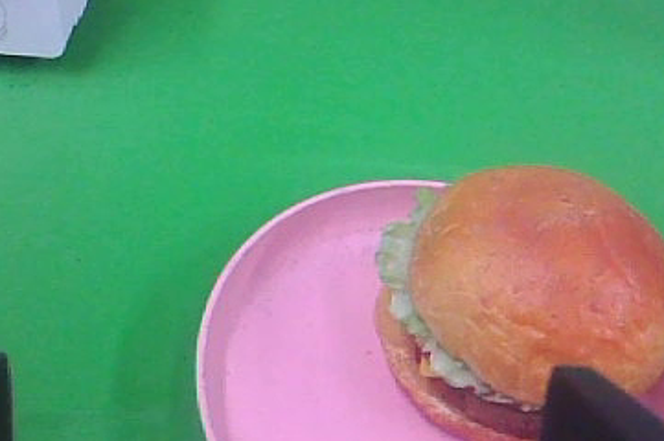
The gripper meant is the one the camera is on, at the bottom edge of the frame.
For the burger at pixel <534, 283>, what's the left/right correction for the gripper?
(A) left: 4 inches (B) right: 4 inches
B
Does aligning the hand with the pink plate at pixel <306, 401> involve moving right?
(A) No (B) Yes
B
How far ahead of your fingertips is the burger at pixel <534, 283>, counting only the way the gripper faces?
(A) 27 inches (B) 7 inches (C) 52 inches (D) 14 inches
B
